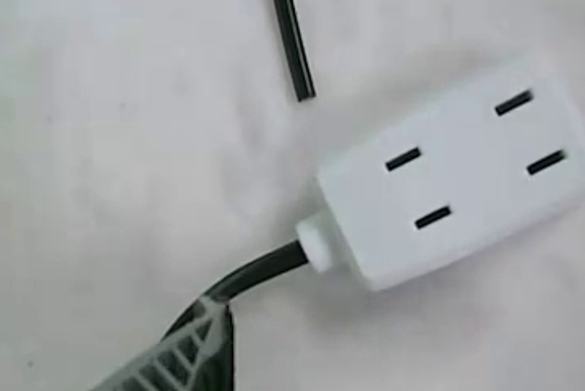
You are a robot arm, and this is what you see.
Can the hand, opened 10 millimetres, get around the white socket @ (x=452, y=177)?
Nope.

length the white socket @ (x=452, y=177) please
Roughly 46 millimetres at its longest.

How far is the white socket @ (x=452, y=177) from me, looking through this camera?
Roughly 130 millimetres.

